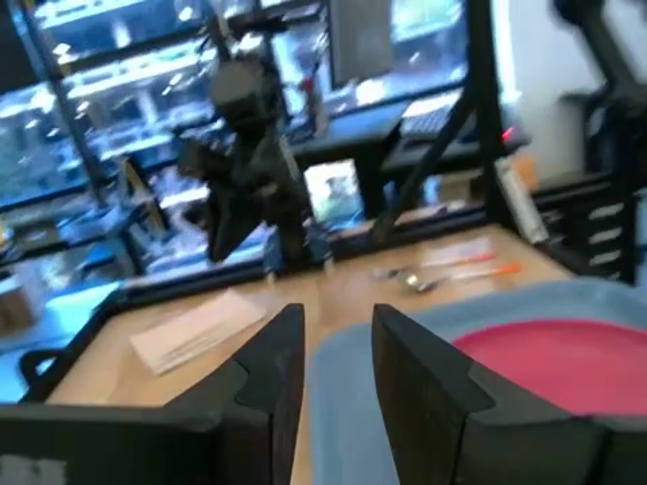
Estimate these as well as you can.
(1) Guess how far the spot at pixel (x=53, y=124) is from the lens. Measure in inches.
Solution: 117.9in
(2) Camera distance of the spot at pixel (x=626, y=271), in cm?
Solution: 82.7cm
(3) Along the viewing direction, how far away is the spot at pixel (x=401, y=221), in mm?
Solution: 878mm
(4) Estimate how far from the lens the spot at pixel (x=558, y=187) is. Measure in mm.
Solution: 809mm
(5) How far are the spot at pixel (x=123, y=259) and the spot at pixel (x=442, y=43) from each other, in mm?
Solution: 2580mm
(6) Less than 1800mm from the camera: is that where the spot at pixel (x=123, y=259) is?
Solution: No
